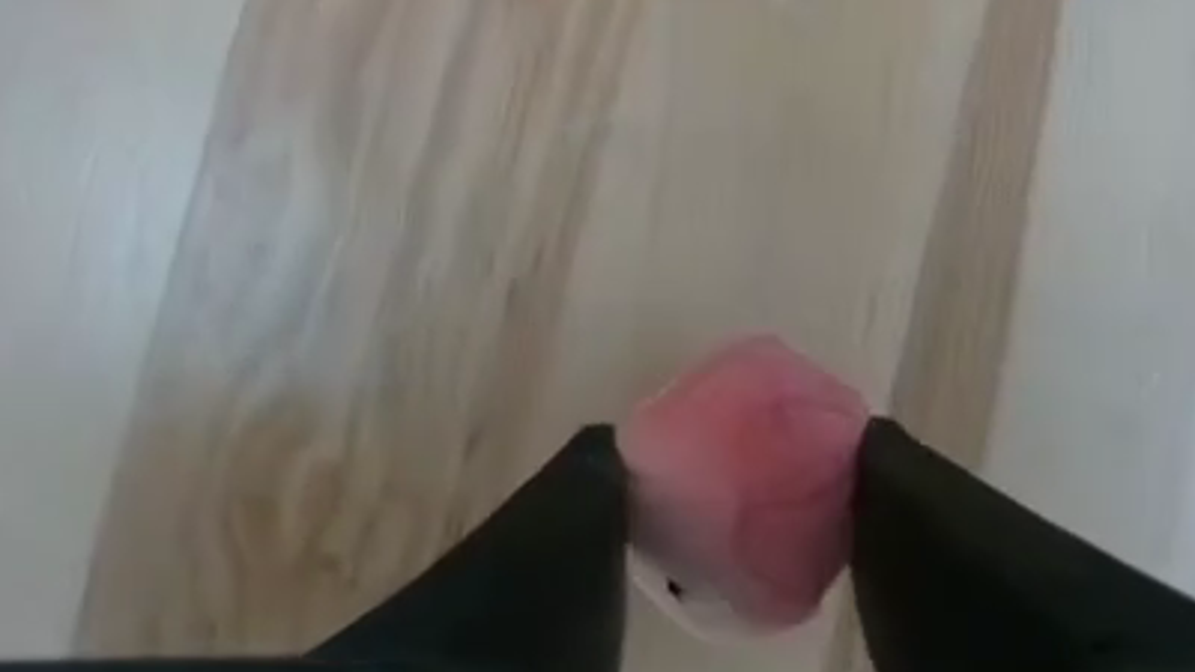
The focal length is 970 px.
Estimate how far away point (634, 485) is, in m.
0.100
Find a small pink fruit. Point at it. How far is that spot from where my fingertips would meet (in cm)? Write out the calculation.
Where the fingertips would meet: at (733, 468), depth ≈ 11.0 cm
Small pink fruit: at (745, 485), depth ≈ 9.8 cm
Forward = object depth − fingertip depth = 9.8 − 11.0 = -1.2 cm
Right of the fingertips ≈ 0.0 cm
Down from the fingertips ≈ 0.0 cm
Total distance = √(forward² + right² + down²) = √((-1.2)² + 0.0² + 0.0²) = 1.2 cm
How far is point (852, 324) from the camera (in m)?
0.125
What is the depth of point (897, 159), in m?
0.126
